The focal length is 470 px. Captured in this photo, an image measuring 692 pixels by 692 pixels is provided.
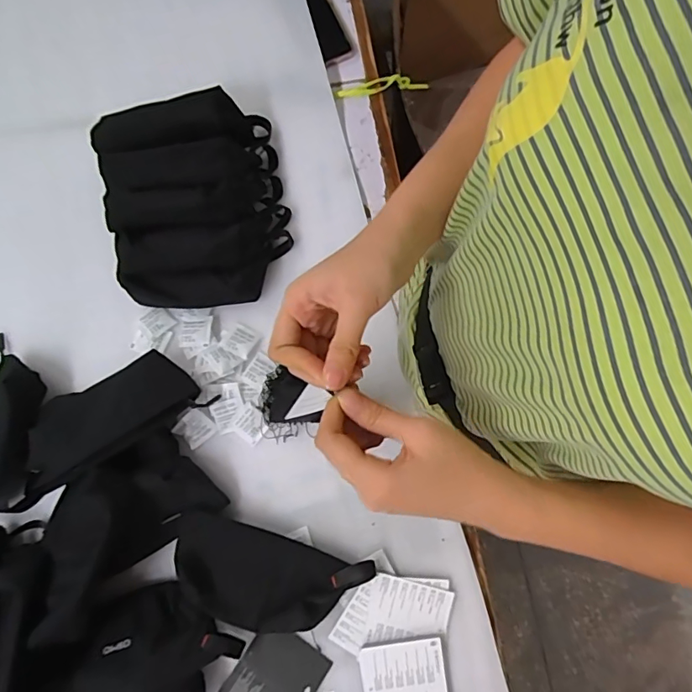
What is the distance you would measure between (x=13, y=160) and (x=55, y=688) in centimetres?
62.5

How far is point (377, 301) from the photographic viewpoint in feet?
0.970

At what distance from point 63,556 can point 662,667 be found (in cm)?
141.5

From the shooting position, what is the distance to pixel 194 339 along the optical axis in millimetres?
604

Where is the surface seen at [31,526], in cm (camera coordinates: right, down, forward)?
(-36.6, 21.1, 58.3)

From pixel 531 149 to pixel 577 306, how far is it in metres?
0.079

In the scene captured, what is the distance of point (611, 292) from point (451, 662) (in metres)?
0.505

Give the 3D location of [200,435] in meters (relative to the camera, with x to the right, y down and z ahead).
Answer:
(-0.176, 0.109, 0.593)

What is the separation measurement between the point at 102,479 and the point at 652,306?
542 mm

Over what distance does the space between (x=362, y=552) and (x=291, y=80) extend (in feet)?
2.069

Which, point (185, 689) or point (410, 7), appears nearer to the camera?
point (185, 689)

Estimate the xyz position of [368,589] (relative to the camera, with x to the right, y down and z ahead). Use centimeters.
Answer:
(2.7, 27.9, 54.5)

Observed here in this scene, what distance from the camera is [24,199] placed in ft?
2.136

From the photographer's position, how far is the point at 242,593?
0.528 m

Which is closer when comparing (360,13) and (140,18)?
(360,13)

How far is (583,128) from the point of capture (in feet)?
0.645

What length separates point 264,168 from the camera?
2.084 feet

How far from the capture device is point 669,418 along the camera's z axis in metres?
0.180

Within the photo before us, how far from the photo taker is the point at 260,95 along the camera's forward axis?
0.645 metres

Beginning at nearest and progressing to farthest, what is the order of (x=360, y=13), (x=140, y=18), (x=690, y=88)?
(x=690, y=88)
(x=360, y=13)
(x=140, y=18)

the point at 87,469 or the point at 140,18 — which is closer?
the point at 87,469

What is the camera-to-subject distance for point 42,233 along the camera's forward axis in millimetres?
653

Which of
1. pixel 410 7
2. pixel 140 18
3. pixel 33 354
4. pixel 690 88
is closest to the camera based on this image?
pixel 690 88
